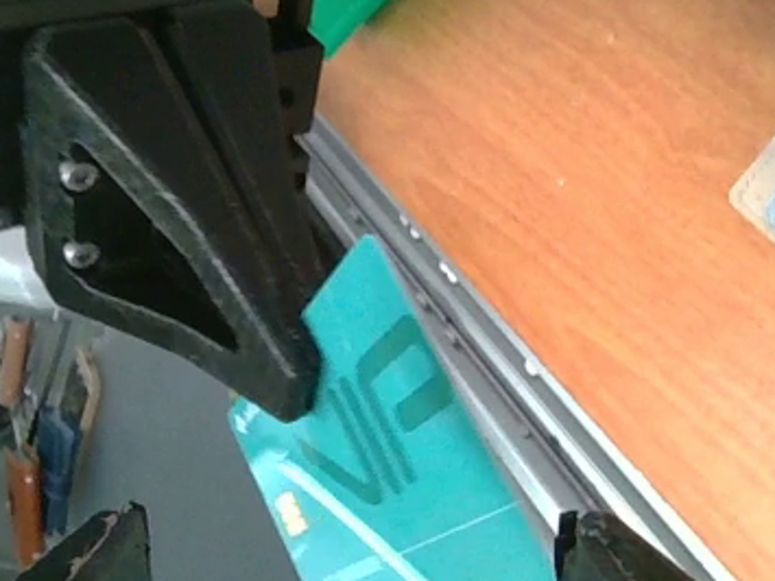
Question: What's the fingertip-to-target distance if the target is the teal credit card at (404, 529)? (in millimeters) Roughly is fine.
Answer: 40

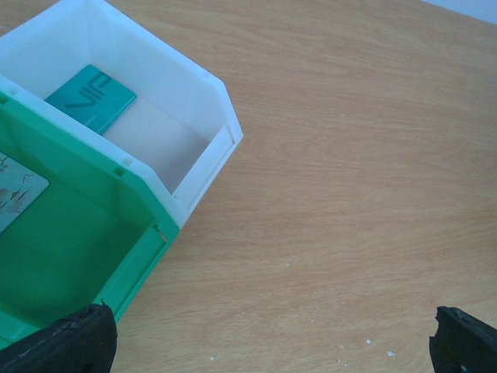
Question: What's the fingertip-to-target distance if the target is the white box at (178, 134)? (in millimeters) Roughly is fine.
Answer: 295

